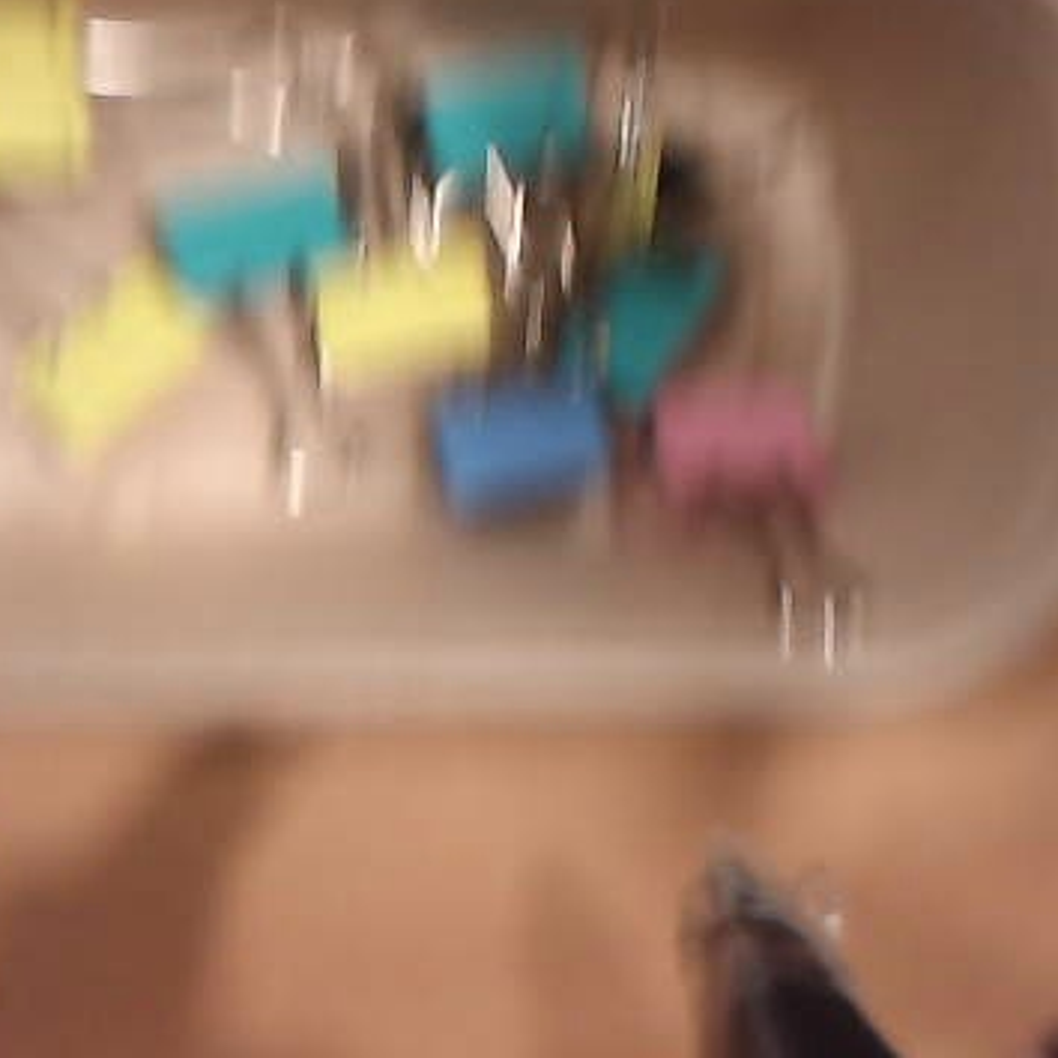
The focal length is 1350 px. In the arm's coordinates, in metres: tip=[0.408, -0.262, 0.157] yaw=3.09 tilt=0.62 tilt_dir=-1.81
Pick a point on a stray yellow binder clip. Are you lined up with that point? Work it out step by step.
Stray yellow binder clip: at (19, 25)
Spot straight below the gripper: (310, 724)
Gap right in the image ≈ -0.043 m
Gap up in the image ≈ 0.088 m
Image right, in the arm's axes = (cos(yaw), sin(yaw)) = (cos(3.09), sin(3.09)) = (-0.999, 0.052)
Image up, in the arm's axes = (-sin(yaw), cos(yaw)) = (-0.052, -0.999)
Move = gap right × image right + gap up × image up = -0.043 × (-0.999, 0.052) + 0.088 × (-0.052, -0.999) = (0.038, -0.090) m
Target = tip + move = (0.408, -0.262) + (0.038, -0.090) = (0.446, -0.352) m
Length of the move = √(0.038² + (-0.090)²) = 0.098 m
Lined up (within 0.02 m)? 0.098 ≥ 0.02, so no
